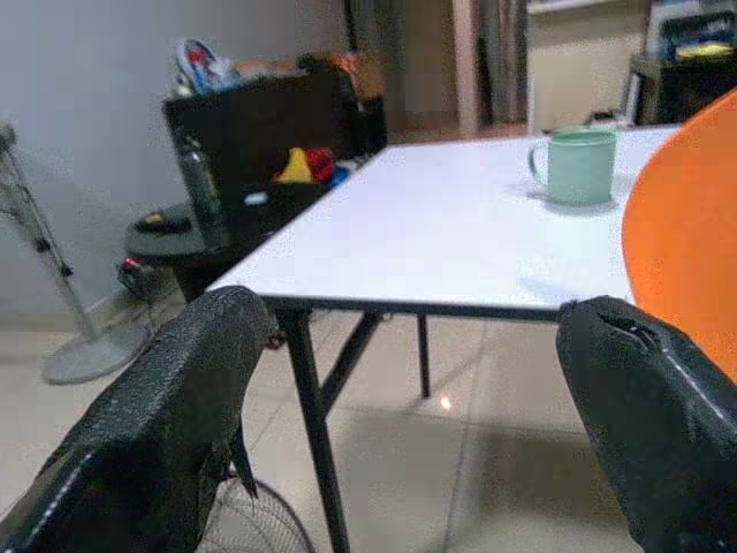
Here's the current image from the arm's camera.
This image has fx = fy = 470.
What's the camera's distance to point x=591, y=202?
57 centimeters
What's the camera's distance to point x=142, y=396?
6 centimeters
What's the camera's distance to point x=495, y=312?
41 centimeters
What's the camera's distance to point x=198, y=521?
7 centimeters
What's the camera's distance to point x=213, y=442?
7 centimeters
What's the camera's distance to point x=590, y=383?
9 centimeters
